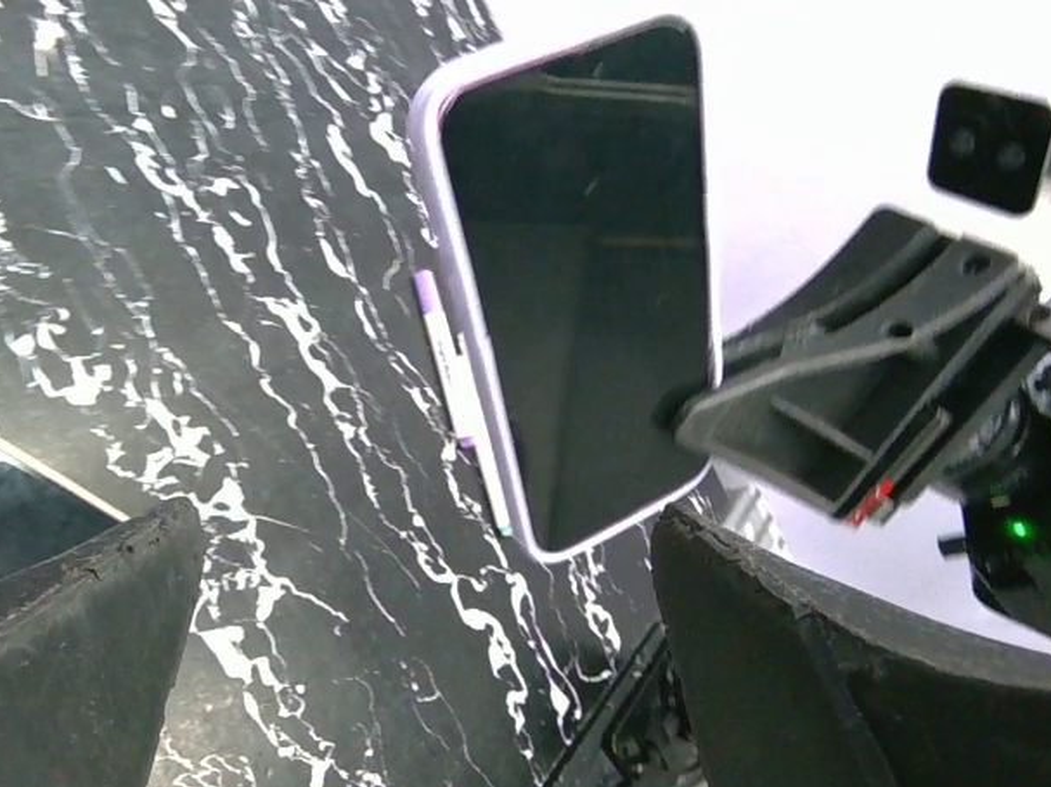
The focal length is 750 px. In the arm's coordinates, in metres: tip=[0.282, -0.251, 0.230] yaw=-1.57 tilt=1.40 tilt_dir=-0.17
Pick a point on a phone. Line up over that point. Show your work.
Phone: at (554, 125)
Where the gripper would land: (49, 641)
Error right in the picture ≈ 0.006 m
Error up in the picture ≈ 0.083 m
Picture right, in the arm's axes = (cos(yaw), sin(yaw)) = (cos(-1.57), sin(-1.57)) = (0.001, -1.000)
Picture up, in the arm's axes = (-sin(yaw), cos(yaw)) = (1.000, 0.001)
Move = error right × picture right + error up × picture up = 0.006 × (0.001, -1.000) + 0.083 × (1.000, 0.001) = (0.083, -0.006) m
New position = tip + move = (0.282, -0.251) + (0.083, -0.006) = (0.365, -0.257) m
Length of the move = √(0.083² + (-0.006)²) = 0.083 m
Lined up before moving (within 0.02 m)? 0.083 ≥ 0.02, so no
